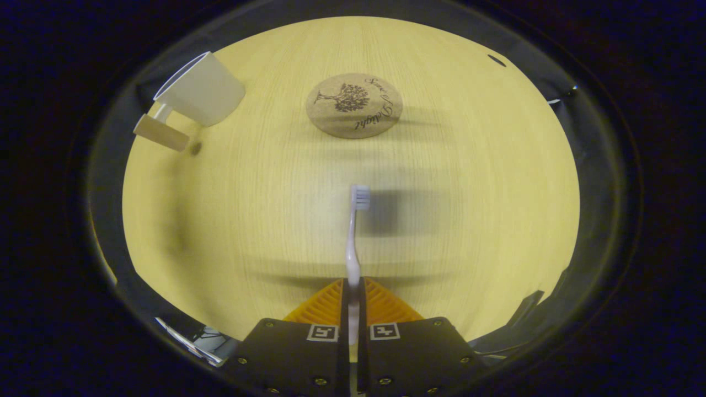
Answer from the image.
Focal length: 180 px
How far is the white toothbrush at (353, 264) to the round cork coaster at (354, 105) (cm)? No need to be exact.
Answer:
16
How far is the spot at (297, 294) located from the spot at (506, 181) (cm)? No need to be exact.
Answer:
25
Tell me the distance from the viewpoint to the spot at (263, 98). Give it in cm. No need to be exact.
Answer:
15
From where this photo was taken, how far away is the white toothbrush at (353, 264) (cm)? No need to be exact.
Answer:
14
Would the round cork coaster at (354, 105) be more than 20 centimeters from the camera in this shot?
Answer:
No
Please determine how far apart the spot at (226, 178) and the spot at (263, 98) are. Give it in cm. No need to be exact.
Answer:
11
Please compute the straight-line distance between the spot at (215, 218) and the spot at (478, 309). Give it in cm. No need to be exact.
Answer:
32
